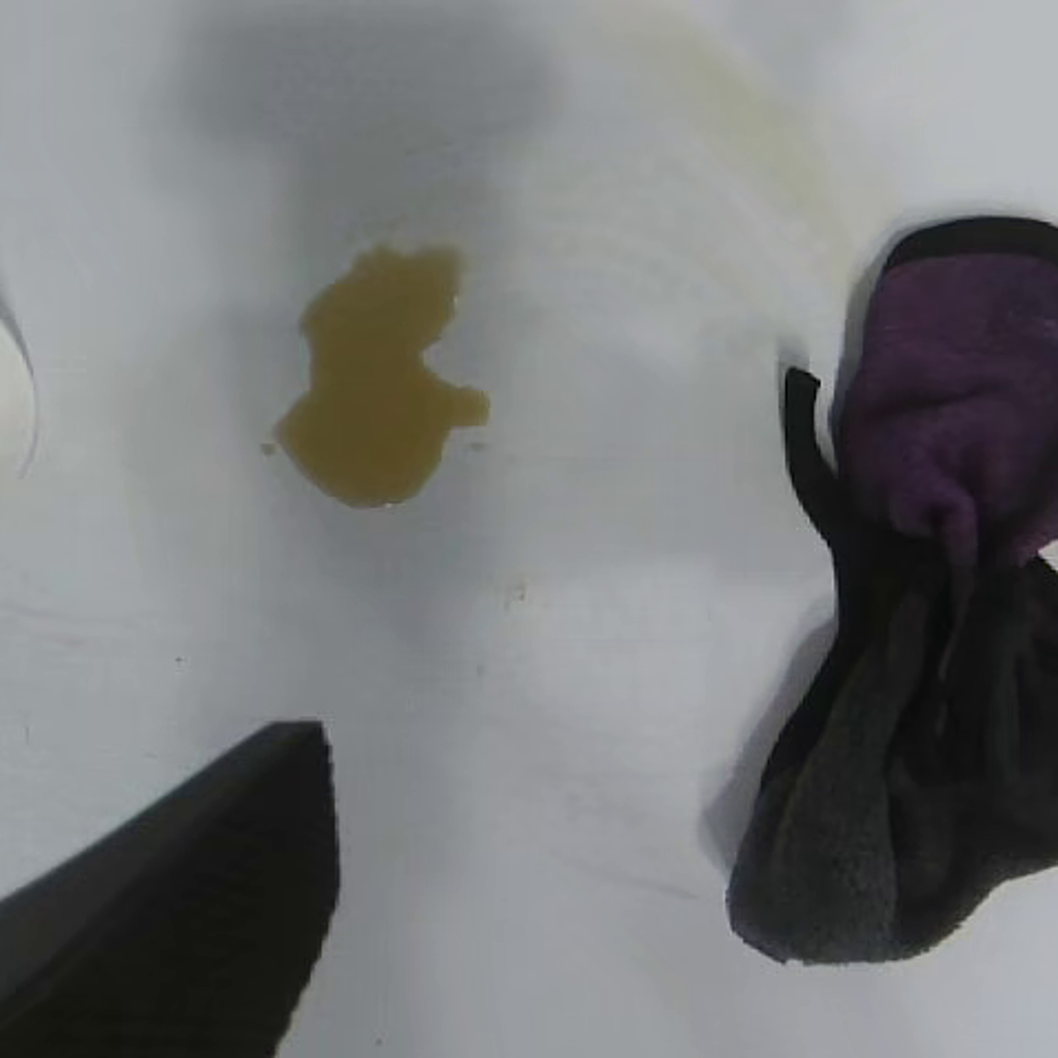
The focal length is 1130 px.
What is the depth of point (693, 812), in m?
0.28
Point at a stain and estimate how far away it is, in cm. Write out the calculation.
Location: (375, 415)
Edge pixels: (296, 465), (456, 305)
Size in pixels = sqrt((456 - 296)**2 + (465 - 305)**2) = 226 px
Actual size ~ 6.0 cm
Depth = focal length * actual size / size in pixels = 1130 * 6.0 / 226 = 30.0 cm
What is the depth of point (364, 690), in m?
0.30
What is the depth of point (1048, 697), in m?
0.25
